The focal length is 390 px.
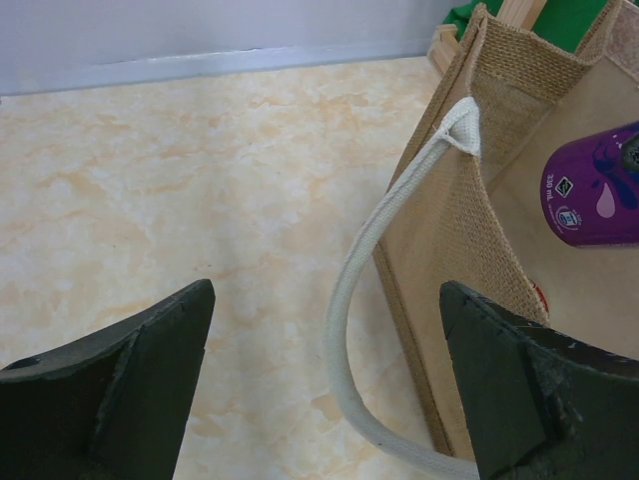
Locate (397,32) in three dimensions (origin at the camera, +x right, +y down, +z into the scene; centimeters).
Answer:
(11.6, -32.8, 61.2)

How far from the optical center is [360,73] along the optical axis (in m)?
0.58

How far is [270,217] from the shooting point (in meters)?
0.45

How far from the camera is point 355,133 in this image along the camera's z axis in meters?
0.52

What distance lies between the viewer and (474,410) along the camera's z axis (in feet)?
0.38

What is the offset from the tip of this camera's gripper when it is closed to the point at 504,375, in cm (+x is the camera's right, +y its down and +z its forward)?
(4.3, 1.4, -5.4)

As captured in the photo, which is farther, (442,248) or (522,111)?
(522,111)

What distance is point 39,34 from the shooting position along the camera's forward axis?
0.49 meters

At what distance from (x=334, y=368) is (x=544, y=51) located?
0.22 meters

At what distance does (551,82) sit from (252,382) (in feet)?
1.08

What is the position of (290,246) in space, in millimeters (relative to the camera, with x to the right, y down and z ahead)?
(-38, 6, 431)

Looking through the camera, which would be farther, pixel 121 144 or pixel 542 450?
pixel 121 144

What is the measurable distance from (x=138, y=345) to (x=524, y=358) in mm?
88

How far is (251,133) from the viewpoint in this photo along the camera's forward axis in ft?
1.66

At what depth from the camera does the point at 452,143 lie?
0.18m

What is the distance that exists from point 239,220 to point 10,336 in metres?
0.24

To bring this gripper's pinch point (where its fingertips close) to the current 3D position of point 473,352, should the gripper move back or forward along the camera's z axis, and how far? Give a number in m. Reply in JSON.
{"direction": "back", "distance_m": 0.034}

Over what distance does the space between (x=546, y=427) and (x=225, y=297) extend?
1.153 ft

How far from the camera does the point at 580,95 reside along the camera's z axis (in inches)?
11.12

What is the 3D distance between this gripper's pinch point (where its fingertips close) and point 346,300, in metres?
0.10

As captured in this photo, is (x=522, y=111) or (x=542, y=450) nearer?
(x=542, y=450)

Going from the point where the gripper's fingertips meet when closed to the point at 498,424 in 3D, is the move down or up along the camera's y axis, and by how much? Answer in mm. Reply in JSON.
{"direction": "down", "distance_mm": 28}

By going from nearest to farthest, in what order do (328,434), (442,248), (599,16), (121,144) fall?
1. (442,248)
2. (599,16)
3. (328,434)
4. (121,144)

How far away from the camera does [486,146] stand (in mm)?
288

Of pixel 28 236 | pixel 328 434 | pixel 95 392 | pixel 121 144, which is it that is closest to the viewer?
pixel 95 392

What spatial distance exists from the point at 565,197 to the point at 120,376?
0.23 meters

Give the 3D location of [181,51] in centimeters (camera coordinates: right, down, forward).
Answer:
(-20.6, -27.1, 55.4)
